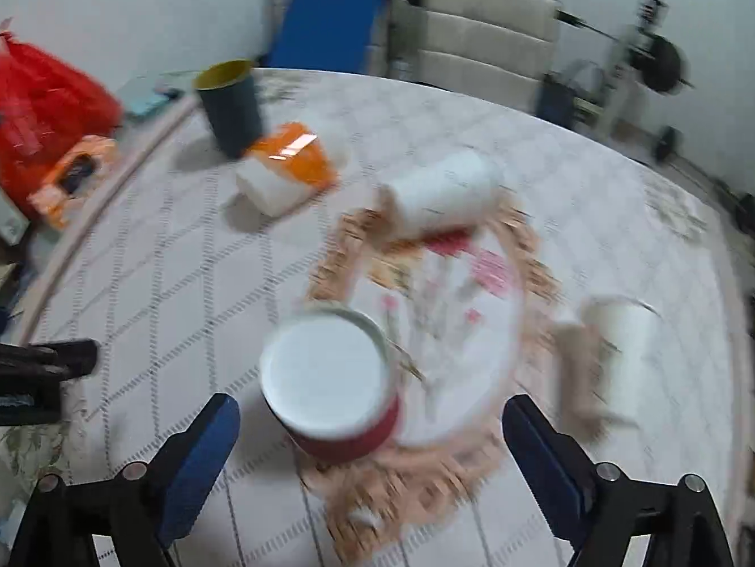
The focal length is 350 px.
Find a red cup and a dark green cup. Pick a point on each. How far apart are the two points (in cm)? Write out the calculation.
Red cup: pixel (329, 364), depth ≈ 15.9 cm
Dark green cup: pixel (225, 88), depth ≈ 26.7 cm
Difference in the image plane ≈ 25.8 cm
Depth difference = 26.7 − 15.9 = 10.8 cm
Distance = √(difference in the image plane² + depth difference²) = √(25.8² + 10.8²) = 28.0 cm
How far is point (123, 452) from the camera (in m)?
0.208
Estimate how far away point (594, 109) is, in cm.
149.1
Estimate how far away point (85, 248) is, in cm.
30.2
